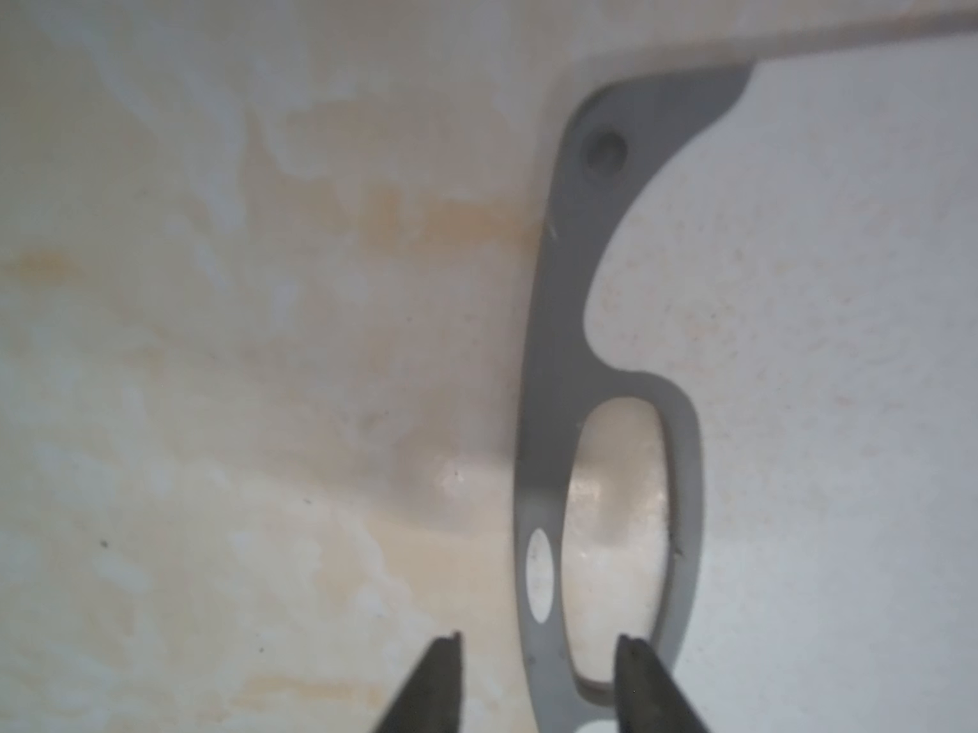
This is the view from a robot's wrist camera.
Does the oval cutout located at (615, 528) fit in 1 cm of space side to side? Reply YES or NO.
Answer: NO
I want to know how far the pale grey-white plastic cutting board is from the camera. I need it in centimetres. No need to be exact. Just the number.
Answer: 8
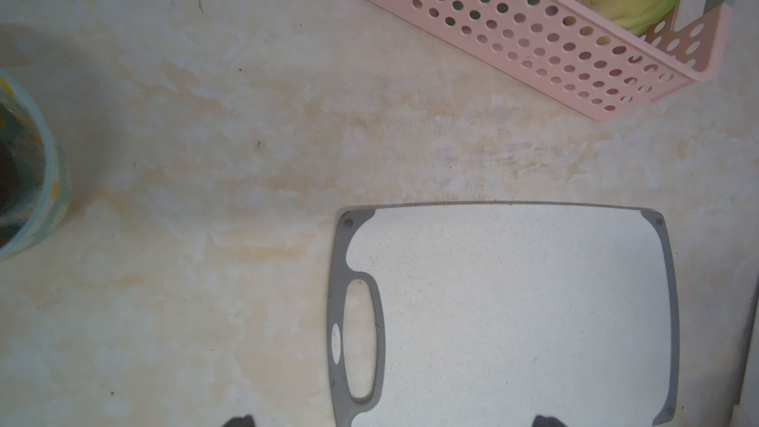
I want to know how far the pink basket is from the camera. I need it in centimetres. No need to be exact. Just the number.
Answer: 22
